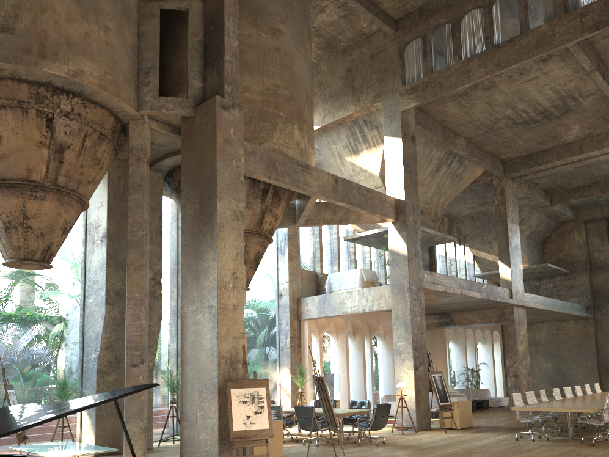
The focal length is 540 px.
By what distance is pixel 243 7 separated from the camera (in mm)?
12677

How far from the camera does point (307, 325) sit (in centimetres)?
1732

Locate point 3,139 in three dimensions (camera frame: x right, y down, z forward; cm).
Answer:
(-487, -142, 901)

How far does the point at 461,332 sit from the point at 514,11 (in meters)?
13.5

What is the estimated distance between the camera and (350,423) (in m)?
12.4

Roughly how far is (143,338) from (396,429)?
7.98 metres

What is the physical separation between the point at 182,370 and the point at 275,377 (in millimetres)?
48349

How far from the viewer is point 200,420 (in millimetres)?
8678

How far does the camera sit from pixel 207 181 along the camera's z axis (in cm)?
959

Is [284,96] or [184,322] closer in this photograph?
[184,322]

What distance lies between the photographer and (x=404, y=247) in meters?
14.7

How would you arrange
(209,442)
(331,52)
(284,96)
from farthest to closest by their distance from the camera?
(331,52)
(284,96)
(209,442)

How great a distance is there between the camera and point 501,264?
2025 centimetres

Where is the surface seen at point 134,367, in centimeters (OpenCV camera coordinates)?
(-296, 241, 913)

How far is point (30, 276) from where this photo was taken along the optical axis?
49.4m

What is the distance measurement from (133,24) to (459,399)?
4090cm

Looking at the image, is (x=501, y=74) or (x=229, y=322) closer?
(x=229, y=322)

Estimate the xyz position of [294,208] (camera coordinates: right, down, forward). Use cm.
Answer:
(-29, -56, 1535)

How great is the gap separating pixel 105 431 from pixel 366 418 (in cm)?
552

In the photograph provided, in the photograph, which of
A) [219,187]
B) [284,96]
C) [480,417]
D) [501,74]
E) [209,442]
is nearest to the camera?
[209,442]

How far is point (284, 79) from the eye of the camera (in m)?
12.8

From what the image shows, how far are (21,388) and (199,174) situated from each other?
34.4 metres

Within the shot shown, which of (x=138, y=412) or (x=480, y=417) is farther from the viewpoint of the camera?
(x=480, y=417)
